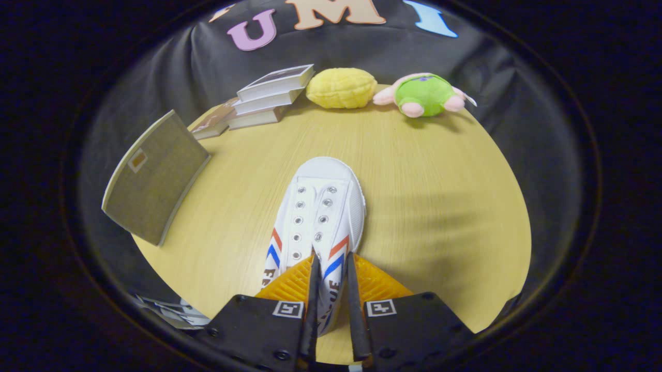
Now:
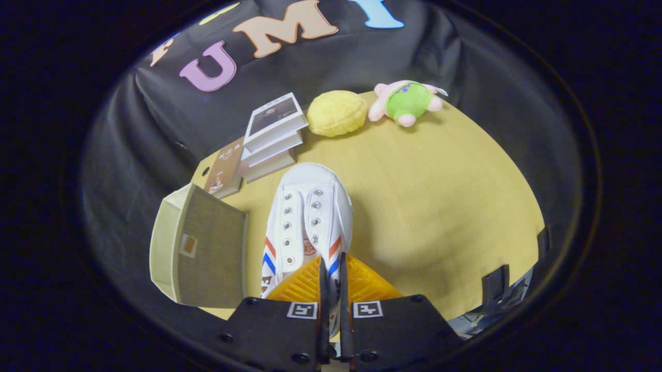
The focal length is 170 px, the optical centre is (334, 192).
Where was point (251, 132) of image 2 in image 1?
[251, 84]
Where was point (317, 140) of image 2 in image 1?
[309, 107]
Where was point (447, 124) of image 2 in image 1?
[464, 135]
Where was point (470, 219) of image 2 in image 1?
[433, 249]
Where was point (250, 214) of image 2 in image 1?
[213, 156]
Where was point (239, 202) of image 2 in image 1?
[212, 144]
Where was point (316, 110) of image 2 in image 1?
[318, 77]
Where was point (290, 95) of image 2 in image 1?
[310, 65]
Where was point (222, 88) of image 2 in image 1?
[257, 50]
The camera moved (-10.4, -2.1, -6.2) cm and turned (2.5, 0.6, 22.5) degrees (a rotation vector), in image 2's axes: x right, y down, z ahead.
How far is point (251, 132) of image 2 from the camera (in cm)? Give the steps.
Same point in image 1: (251, 84)
Lens distortion: too large to triangulate
Depth ≈ 38.4 cm
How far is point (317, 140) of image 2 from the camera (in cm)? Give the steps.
Same point in image 1: (309, 107)
Lens distortion: too large to triangulate
Depth ≈ 45.3 cm
